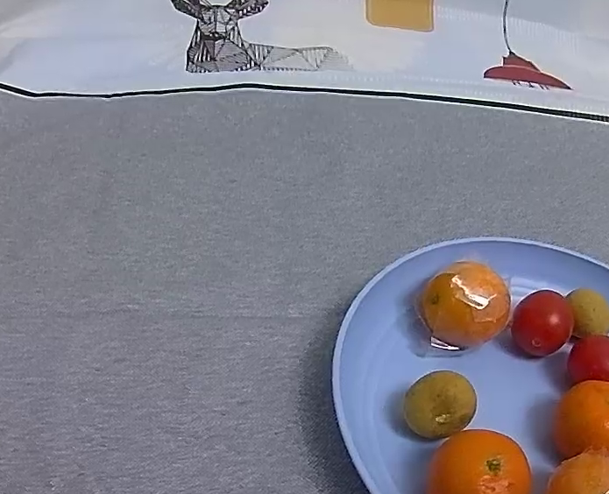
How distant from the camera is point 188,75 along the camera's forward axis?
0.466 metres

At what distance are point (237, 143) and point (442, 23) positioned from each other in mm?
266

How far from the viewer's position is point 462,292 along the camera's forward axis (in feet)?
0.913

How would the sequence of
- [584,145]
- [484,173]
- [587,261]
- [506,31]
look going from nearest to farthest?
[587,261] < [484,173] < [584,145] < [506,31]

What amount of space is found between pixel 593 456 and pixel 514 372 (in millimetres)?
69

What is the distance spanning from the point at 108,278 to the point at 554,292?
212mm

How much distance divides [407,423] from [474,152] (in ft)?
0.761

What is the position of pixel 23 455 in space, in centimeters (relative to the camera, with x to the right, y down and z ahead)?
(-11.1, 7.6, 22.8)

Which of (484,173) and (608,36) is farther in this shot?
(608,36)

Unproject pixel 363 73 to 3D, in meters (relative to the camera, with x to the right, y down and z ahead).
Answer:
(0.042, -0.134, 0.488)

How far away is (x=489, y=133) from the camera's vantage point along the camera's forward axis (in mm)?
445

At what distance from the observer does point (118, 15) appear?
0.518m

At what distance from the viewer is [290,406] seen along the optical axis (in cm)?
26.1

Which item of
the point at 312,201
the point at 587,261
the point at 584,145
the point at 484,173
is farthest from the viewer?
the point at 584,145

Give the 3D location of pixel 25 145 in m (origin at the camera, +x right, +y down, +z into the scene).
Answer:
(-0.173, -0.070, 0.381)

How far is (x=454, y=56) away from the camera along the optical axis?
0.531 m

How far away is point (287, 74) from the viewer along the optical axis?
1.517 ft

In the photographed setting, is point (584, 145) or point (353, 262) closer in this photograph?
point (353, 262)

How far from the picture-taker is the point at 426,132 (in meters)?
0.433

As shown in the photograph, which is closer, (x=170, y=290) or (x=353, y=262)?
(x=170, y=290)

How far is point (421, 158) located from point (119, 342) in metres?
0.225

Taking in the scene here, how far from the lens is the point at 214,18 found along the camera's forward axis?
1.734 ft

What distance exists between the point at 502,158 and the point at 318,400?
0.237 m
